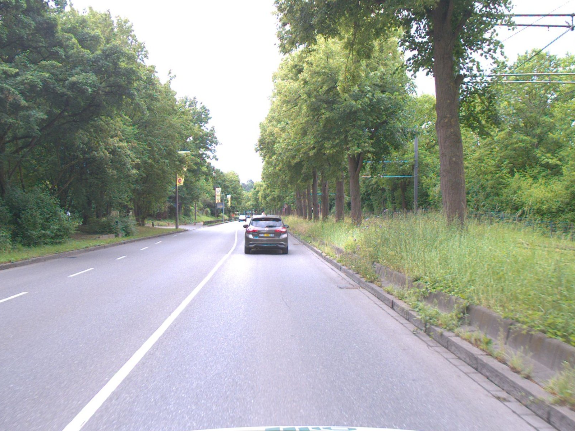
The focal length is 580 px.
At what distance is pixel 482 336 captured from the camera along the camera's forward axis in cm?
640

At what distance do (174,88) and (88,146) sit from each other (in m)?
18.6

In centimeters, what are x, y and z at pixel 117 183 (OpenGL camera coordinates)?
(-1085, 195, -3683)

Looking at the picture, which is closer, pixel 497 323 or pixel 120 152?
pixel 497 323

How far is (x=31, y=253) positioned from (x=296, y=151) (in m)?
16.7

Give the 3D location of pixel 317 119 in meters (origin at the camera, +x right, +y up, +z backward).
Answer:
(1.58, 4.81, -30.39)

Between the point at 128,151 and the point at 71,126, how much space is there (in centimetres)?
682

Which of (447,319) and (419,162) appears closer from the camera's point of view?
(447,319)

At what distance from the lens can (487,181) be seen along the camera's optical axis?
2056 inches

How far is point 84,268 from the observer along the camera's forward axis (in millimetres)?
17822

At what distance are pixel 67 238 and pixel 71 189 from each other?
8829 millimetres

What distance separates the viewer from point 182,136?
4737 centimetres

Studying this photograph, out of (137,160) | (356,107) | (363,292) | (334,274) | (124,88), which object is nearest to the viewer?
(363,292)

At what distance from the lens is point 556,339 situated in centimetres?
543

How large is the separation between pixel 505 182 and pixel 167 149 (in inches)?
1053

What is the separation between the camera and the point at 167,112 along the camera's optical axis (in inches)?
1851

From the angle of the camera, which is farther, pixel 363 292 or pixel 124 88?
pixel 124 88

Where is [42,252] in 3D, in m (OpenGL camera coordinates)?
(-9.77, -1.41, -23.02)

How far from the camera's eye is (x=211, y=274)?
49.7ft

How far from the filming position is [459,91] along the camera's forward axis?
1607cm

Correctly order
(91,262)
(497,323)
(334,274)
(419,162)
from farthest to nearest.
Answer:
(419,162), (91,262), (334,274), (497,323)

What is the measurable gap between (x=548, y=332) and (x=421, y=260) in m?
4.95

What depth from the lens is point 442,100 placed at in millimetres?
14691
